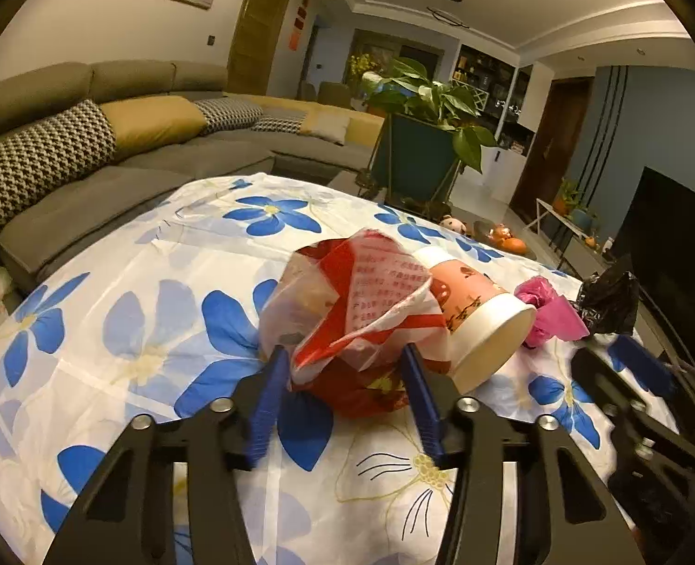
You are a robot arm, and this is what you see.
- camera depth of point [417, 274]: 11.1cm
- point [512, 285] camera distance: 31.0cm
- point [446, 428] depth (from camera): 6.9cm
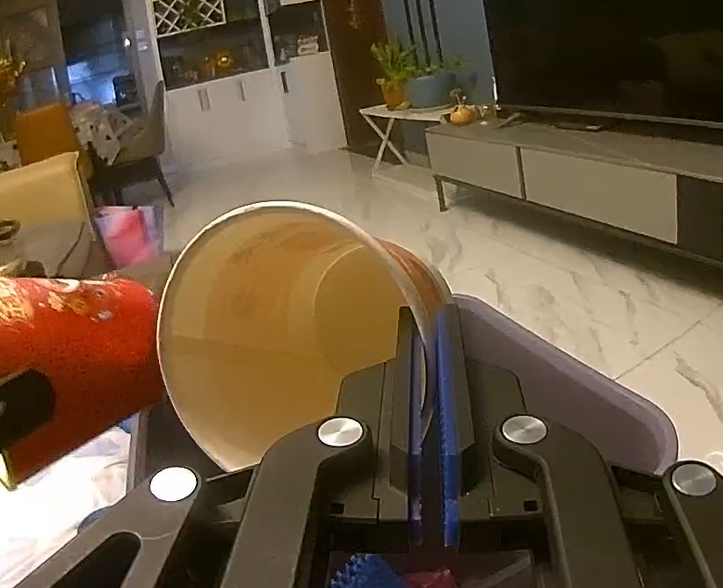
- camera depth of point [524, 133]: 182.7cm
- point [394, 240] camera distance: 219.3cm
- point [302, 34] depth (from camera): 423.6cm
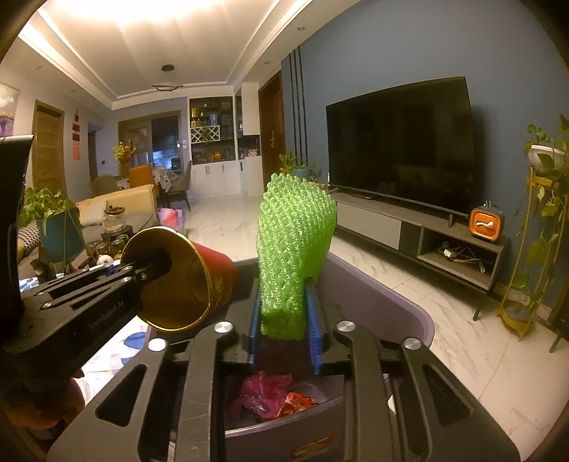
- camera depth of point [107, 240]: 75.7cm
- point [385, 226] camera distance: 129.4cm
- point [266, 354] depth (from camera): 32.6cm
